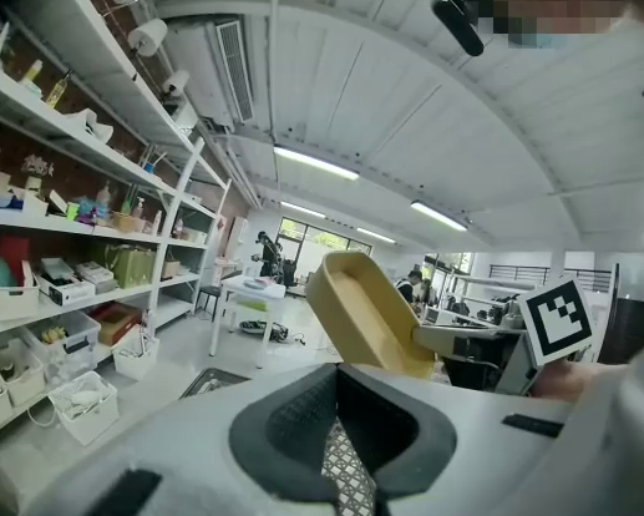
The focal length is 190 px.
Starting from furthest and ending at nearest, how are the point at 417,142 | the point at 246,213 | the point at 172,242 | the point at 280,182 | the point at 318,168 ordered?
the point at 246,213
the point at 280,182
the point at 318,168
the point at 417,142
the point at 172,242

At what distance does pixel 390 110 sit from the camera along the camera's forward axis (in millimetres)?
1645

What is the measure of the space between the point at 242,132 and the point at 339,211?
277.6cm

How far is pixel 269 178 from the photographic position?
14.600 ft

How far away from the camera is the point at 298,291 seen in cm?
512.5

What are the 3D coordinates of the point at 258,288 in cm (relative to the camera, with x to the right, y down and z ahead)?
(-63.5, 29.9, 181.9)

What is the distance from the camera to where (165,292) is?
2.281m

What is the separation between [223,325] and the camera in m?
2.401

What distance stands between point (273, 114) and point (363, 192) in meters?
2.340

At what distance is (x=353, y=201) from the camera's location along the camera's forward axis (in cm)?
432.2

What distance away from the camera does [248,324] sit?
2498 mm

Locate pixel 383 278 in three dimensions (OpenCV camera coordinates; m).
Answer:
(0.082, 0.027, 0.244)

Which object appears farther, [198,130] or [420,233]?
[420,233]

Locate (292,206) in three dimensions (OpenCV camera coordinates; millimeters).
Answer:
(-791, -1366, 4889)

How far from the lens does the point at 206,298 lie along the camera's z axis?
282.0 centimetres

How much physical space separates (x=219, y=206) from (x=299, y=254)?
8.888 feet

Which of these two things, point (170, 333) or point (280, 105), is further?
point (280, 105)

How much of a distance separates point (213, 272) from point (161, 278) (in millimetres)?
1408

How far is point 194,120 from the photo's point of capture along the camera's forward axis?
1310 mm

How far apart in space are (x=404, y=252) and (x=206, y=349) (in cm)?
456.7

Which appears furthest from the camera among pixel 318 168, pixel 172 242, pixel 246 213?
pixel 246 213

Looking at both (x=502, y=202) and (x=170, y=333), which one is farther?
(x=502, y=202)

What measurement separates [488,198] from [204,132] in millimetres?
4315
